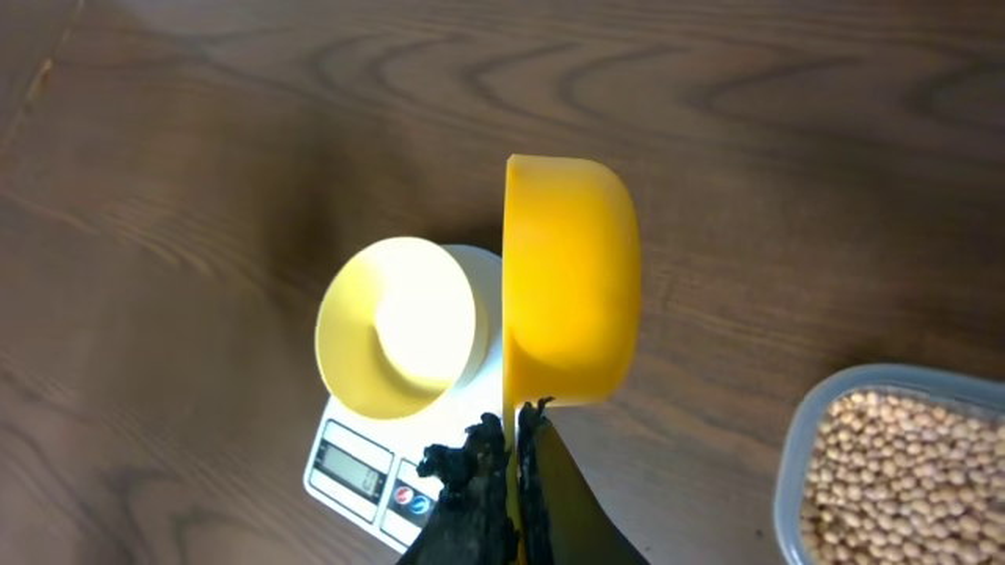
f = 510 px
will need to grip the scoop @ 570,228, how wide is it
Answer in cm. Just the number.
Answer: 2.9
Give me a length estimate for the scoop @ 570,228. Answer in cm. Just the number.
Answer: 5.4
i need the depth for the scoop @ 570,228
Answer in cm. Just the number.
Answer: 10.5
